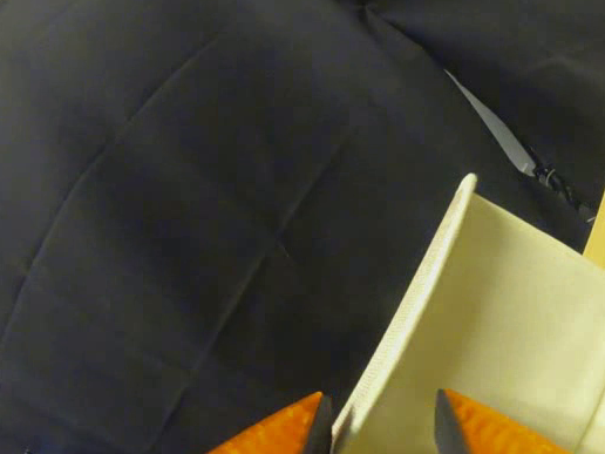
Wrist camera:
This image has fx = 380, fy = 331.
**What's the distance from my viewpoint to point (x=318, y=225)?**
73.5 centimeters

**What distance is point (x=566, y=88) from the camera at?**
59.8 centimeters

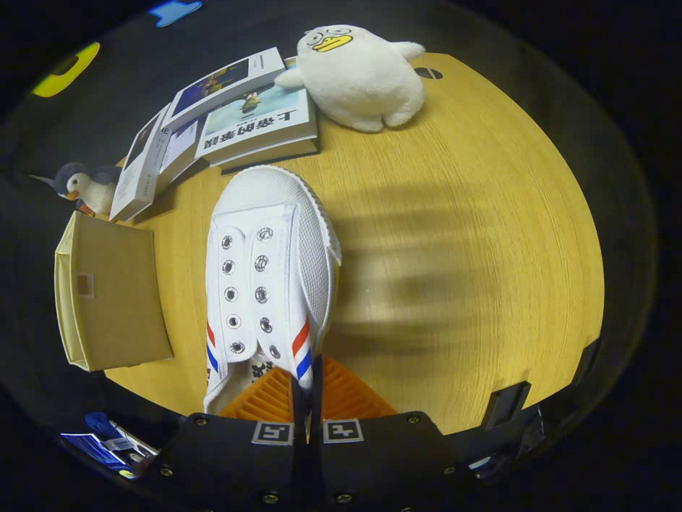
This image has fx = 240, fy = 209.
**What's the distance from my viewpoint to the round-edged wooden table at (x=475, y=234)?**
24.3 centimeters

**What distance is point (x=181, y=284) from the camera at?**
31.8 centimeters

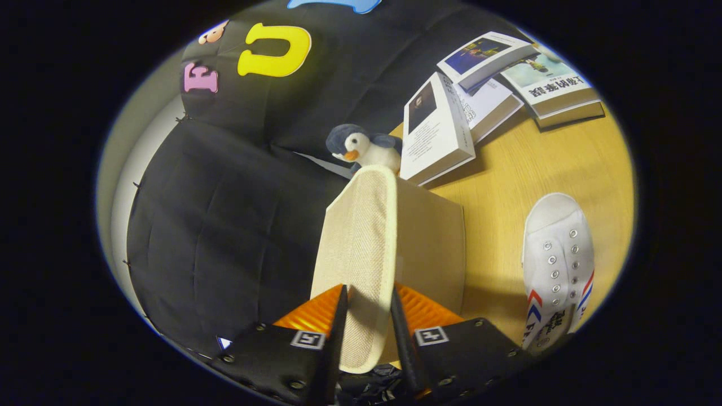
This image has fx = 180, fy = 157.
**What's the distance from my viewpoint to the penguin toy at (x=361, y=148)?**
39.6 centimeters

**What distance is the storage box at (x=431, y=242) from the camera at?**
20.4 centimeters

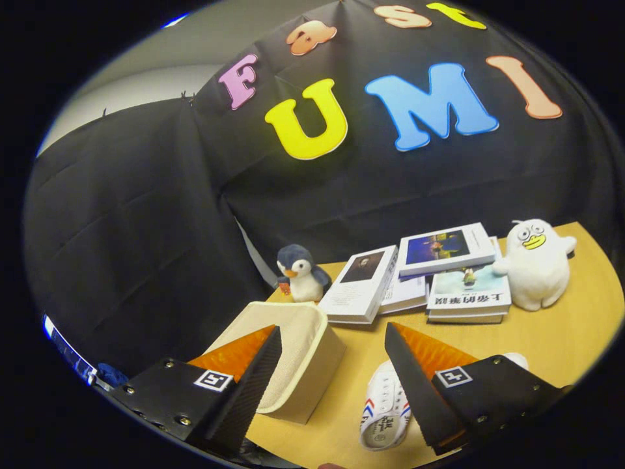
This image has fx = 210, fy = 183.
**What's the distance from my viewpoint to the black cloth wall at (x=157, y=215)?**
86.0 centimeters

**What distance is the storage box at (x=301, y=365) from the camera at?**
27.6 centimeters

